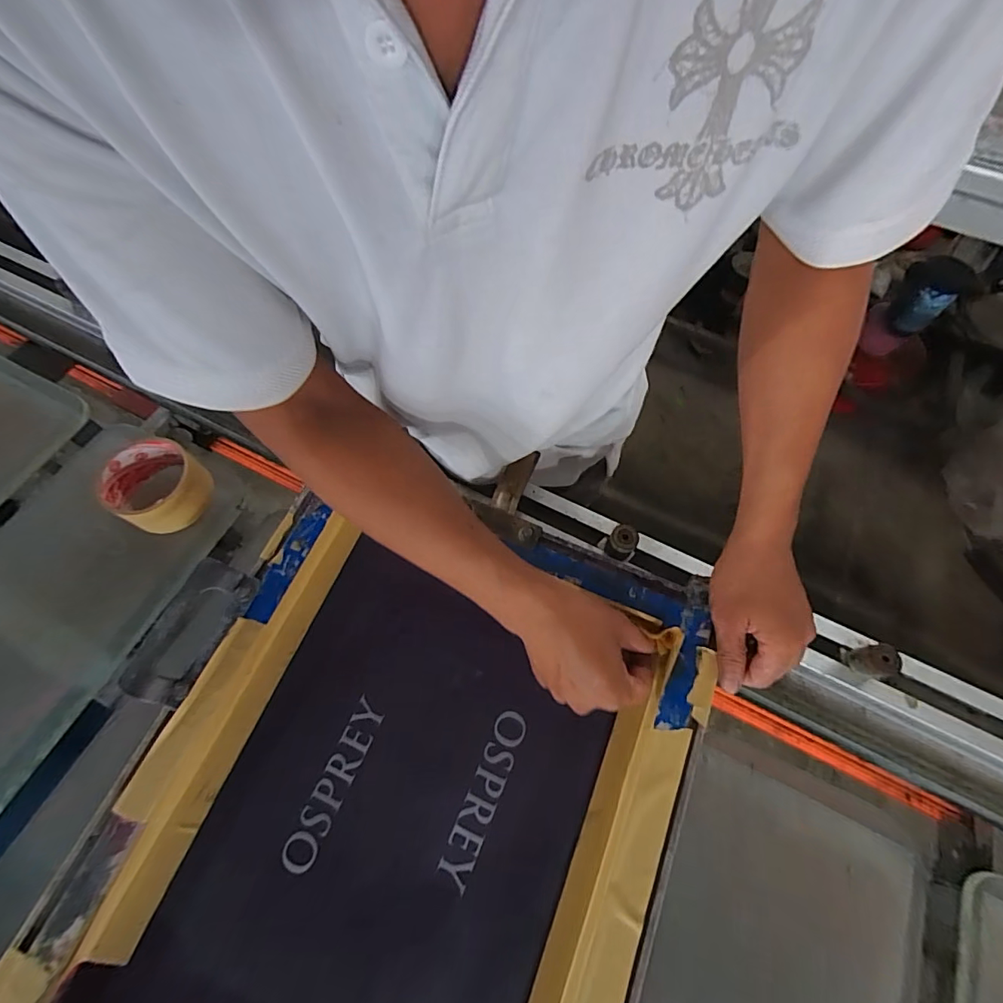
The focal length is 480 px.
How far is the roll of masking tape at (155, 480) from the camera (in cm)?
48.5
